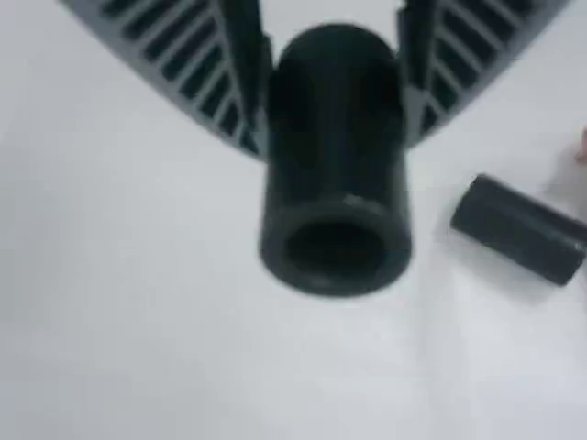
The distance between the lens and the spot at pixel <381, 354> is two hundred fifty-eight millimetres.
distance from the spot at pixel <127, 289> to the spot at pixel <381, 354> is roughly one hundred sixty millimetres
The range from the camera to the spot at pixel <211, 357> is two hundred fifty-five millimetres.
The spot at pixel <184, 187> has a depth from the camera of two hundred fifty-four millimetres.
